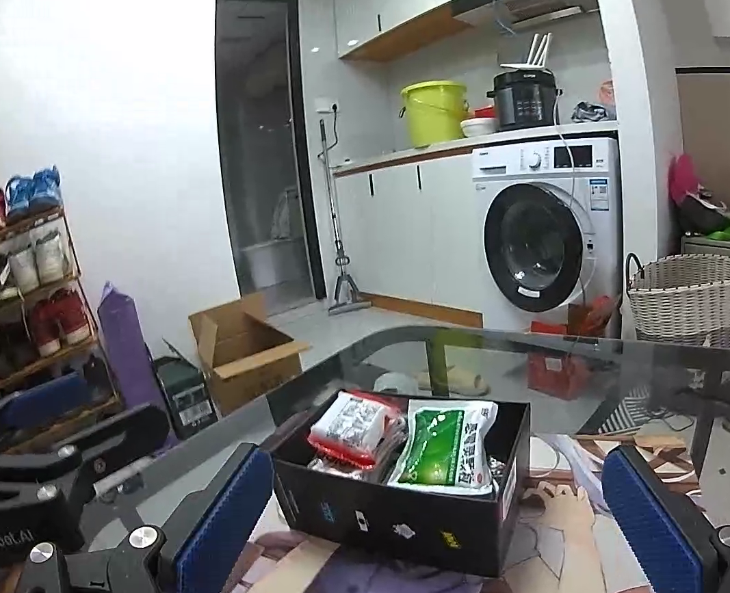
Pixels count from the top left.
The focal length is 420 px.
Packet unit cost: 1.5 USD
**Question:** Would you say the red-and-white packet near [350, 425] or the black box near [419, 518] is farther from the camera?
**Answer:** the red-and-white packet

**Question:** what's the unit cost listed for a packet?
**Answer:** 1.5 USD

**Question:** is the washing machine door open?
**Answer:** No, the round door is shut.

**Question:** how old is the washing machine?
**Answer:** The photo can't tell us the washing machine's age.

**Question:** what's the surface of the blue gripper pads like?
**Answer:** They have a fine, bumpy grid-like texture.

